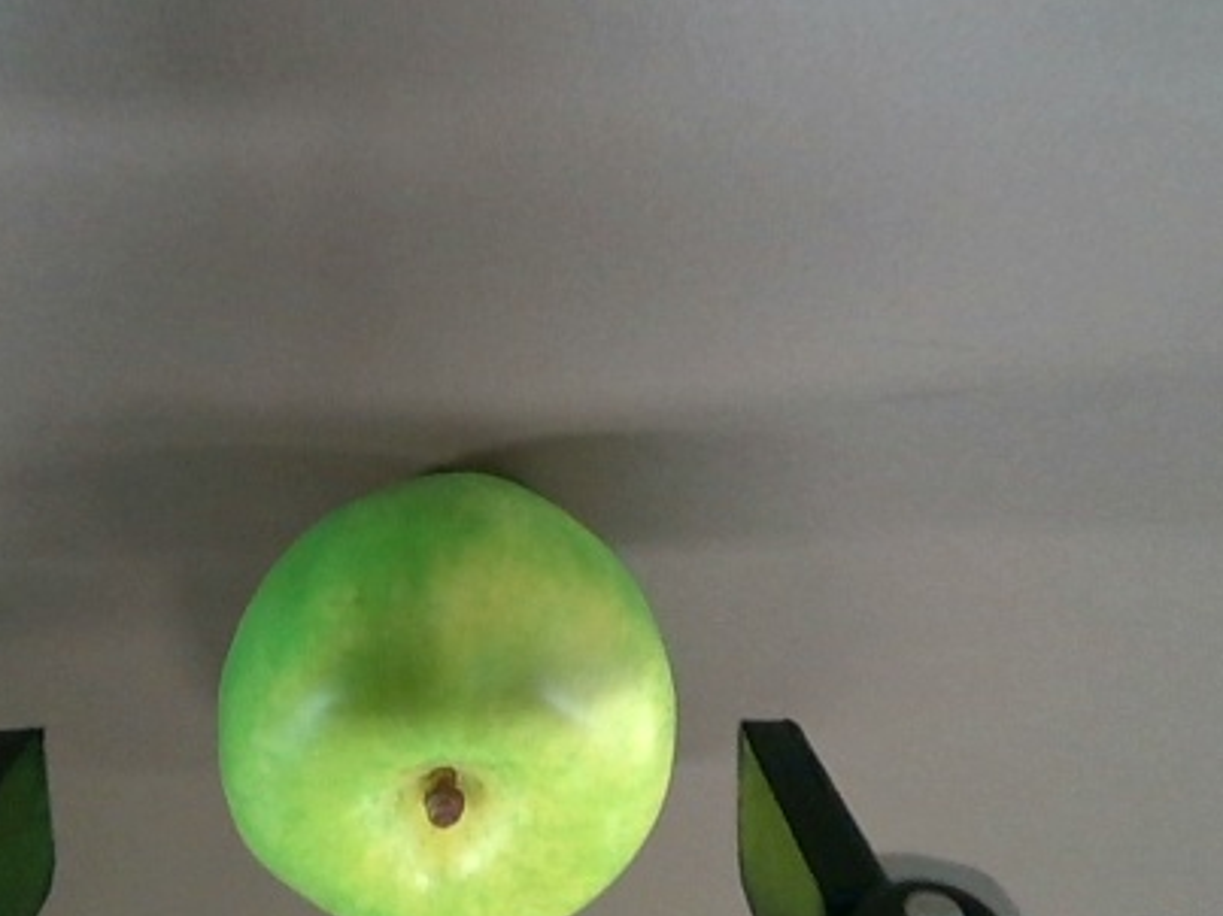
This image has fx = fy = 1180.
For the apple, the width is 77 millimeters.
